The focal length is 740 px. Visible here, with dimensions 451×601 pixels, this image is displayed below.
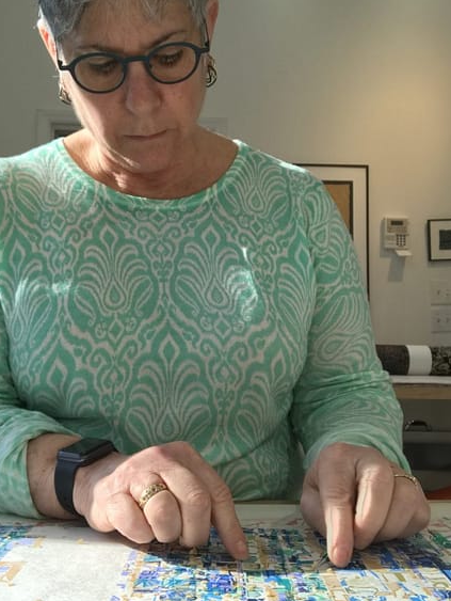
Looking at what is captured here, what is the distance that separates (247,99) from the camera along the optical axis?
3923mm

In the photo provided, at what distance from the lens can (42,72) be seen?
3.81 meters

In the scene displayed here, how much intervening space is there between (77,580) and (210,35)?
0.67 m

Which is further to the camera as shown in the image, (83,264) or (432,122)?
(432,122)

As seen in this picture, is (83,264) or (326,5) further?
(326,5)

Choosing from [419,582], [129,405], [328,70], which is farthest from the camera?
[328,70]

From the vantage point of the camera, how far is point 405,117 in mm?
3998

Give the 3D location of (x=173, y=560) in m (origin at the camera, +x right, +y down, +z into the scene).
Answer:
(-0.04, 0.21, 0.60)

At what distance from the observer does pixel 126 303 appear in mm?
903

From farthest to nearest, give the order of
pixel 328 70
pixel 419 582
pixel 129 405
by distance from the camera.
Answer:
pixel 328 70 → pixel 129 405 → pixel 419 582

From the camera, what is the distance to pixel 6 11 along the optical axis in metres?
3.81

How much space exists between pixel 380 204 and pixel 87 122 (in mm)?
3207

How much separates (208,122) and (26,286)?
316 cm

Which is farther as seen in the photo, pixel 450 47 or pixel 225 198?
pixel 450 47

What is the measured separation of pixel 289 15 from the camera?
3953 millimetres

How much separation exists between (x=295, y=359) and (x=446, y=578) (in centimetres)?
39

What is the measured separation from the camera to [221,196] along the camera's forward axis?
99 centimetres

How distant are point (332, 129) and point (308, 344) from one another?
3170 mm

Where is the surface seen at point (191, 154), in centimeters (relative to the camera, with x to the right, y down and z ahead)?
(-5, -20, 101)

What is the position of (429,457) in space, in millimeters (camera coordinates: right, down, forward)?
(1055, 813, 3869)

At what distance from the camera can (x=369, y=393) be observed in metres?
0.92

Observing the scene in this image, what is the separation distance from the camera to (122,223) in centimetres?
95

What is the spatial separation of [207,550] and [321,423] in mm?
304
